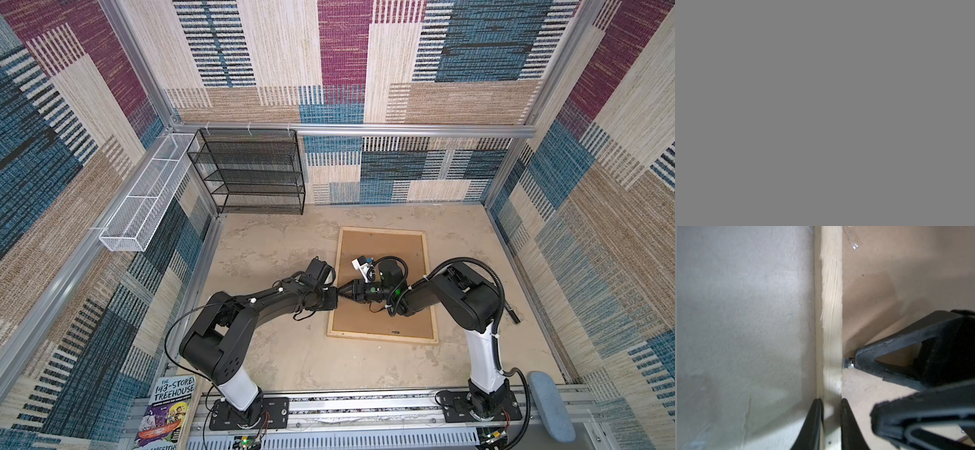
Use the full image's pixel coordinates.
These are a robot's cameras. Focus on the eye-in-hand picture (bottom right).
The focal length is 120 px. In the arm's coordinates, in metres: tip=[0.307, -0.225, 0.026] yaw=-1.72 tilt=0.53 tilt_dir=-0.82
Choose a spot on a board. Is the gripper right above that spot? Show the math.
Board: at (832, 306)
Spot straight below the gripper: (824, 398)
Offset right in the picture ≈ -0.002 m
Offset up in the picture ≈ 0.067 m
Picture right, in the arm's axes = (cos(yaw), sin(yaw)) = (cos(-1.72), sin(-1.72)) = (-0.149, -0.989)
Picture up, in the arm's axes = (-sin(yaw), cos(yaw)) = (0.989, -0.149)
Move = offset right * picture right + offset up * picture up = -0.002 * (-0.149, -0.989) + 0.067 * (0.989, -0.149) = (0.067, -0.008) m
Goal = tip + move = (0.307, -0.225) + (0.067, -0.008) = (0.374, -0.233) m
Length of the move = sqrt(0.067^2 + (-0.008)^2) = 0.067 m
Lined up (within 0.02 m)? 0.067 >= 0.02, so no
